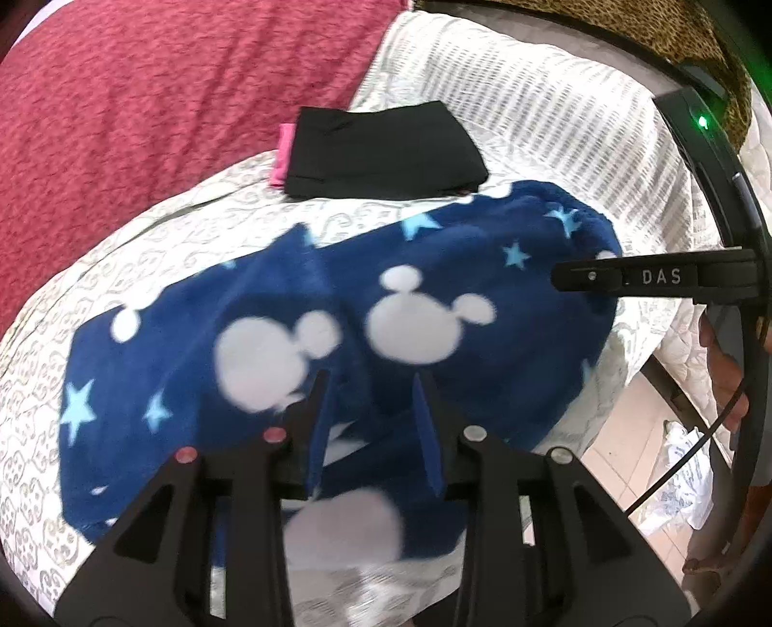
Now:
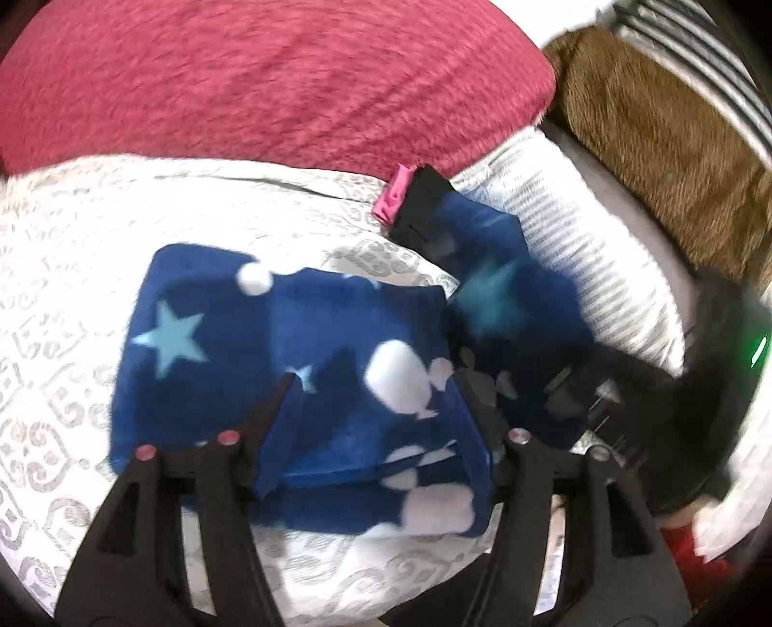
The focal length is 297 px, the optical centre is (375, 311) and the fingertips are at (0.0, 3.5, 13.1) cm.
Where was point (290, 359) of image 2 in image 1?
[151, 387]
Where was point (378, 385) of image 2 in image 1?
[223, 382]
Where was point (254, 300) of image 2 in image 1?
[127, 344]
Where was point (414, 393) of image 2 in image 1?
[269, 379]
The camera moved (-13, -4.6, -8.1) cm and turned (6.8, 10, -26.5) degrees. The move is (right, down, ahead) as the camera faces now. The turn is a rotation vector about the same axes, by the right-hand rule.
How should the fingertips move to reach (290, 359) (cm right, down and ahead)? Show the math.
Match in image 1: (151, 387)
Lens distortion: too large to triangulate
Depth ≈ 20.9 cm
Right of the camera ≈ -6.2 cm
Down from the camera ≈ 3.5 cm
Offset = (right, down, depth) - fingertips = (-6.2, 3.5, 20.9) - (0.0, 3.5, 13.1) = (-6.2, 0.0, 7.8) cm
Between the fingers? no
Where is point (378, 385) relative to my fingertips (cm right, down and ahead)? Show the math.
Match in image 1: (223, 382)
Lens distortion: large, but it mostly cancels out here
With the camera's turn undone = (223, 382) rotated by (-6.8, -10, 26.5) degrees = (120, 330)
Shift in x = 120 - 378 = -258 px
Pixels from centre = 120 - 375 = -255 px
Depth = (focal length · move right - pixels from centre · move ahead) / shift = (297 · (-13) - (-255) · (-8.1)) / (-258) = (-3861 - 2065.5) / (-258) = -5926.5 / (-258) = 23.0 cm
Right of the camera ≈ 0.3 cm
Down from the camera ≈ 5.9 cm
Offset = (right, down, depth) - fingertips = (0.3, 5.9, 23.0) - (0.0, 3.5, 13.1) = (0.3, 2.4, 9.9) cm
Between the fingers? no
